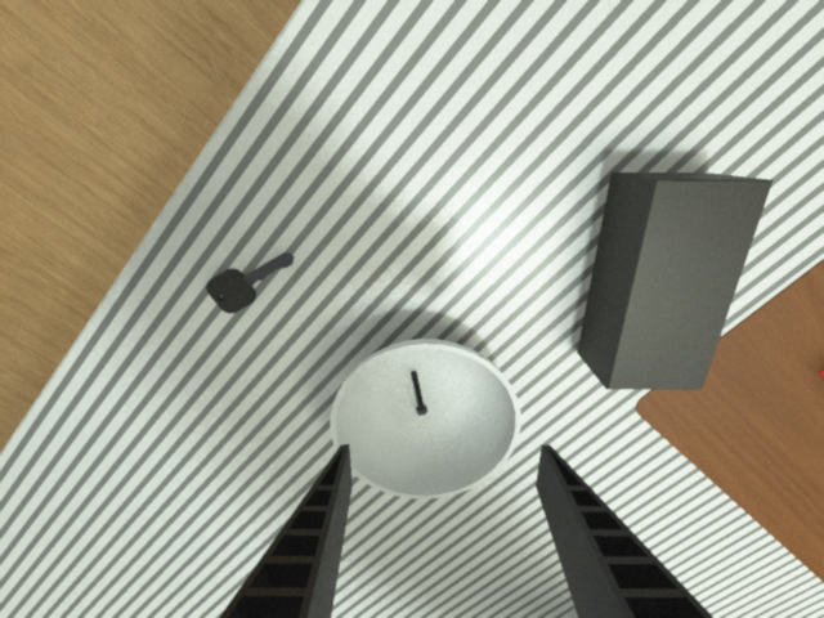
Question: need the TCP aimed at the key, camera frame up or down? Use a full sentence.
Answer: In my own camera frame, to point at the key I have to go up.

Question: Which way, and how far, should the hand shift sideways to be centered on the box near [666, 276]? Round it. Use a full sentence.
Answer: The lateral shift required before the jaws line up with the box is 11cm to the right.

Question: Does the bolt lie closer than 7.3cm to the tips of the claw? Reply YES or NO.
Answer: NO

